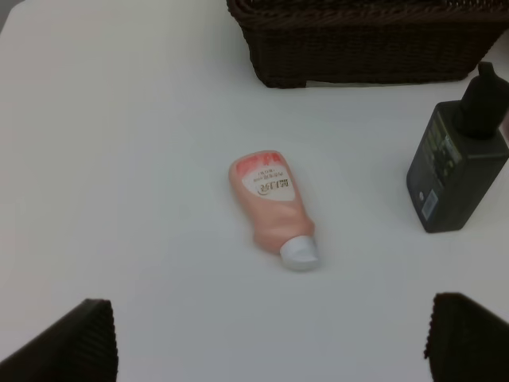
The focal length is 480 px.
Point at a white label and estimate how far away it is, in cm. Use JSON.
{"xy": [269, 182], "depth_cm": 41.4}
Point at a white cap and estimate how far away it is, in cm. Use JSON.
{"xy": [299, 255], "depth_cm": 37.9}
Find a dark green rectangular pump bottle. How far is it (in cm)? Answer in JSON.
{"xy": [462, 154], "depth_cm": 34.5}
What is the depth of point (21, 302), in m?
0.376
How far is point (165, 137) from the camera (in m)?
0.481
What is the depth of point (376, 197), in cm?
44.4
